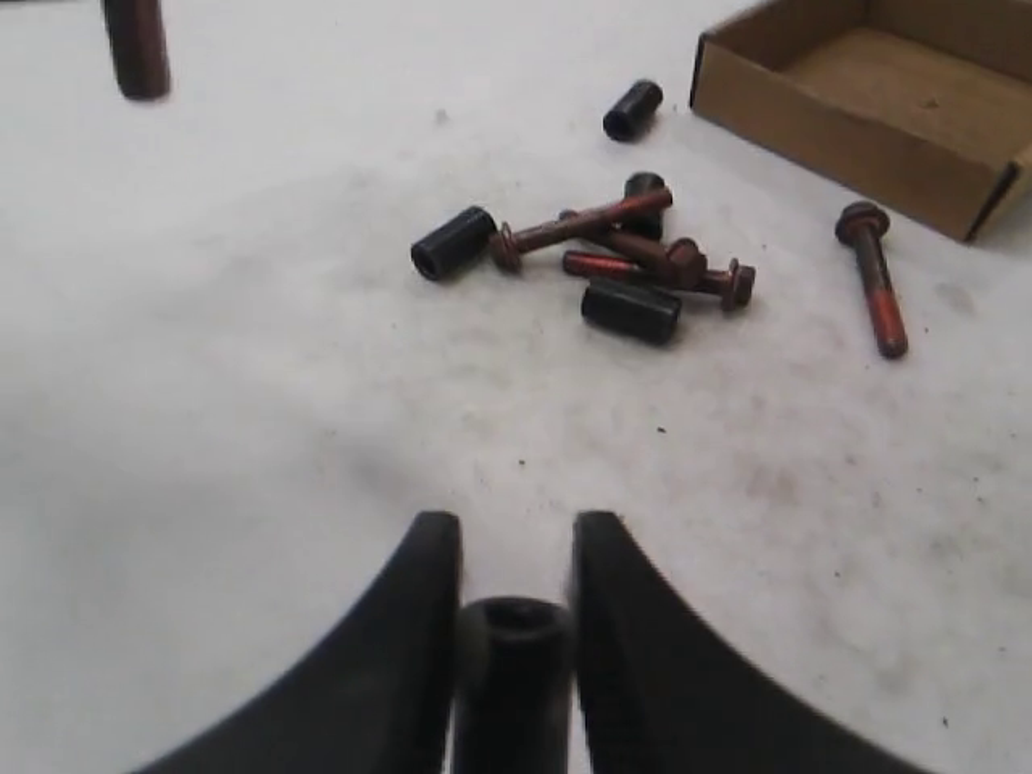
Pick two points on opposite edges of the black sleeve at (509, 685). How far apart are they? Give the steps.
Physical size ≈ 1.5 cm
Opposite edges: (455, 683), (571, 689)
Apparent size = √((571 − 455)² + (689 − 683)²) = 116 px
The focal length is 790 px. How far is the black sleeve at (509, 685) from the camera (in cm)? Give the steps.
Depth = focal length × physical size ÷ apparent size = 790 × 1.5 ÷ 116 = 10.2 cm
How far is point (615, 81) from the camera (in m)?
0.424
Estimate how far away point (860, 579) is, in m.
0.229
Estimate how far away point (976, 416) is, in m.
0.269
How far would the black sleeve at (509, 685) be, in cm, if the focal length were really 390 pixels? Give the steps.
Depth = focal length × physical size ÷ apparent size = 390 × 1.5 ÷ 116 = 5.0 cm
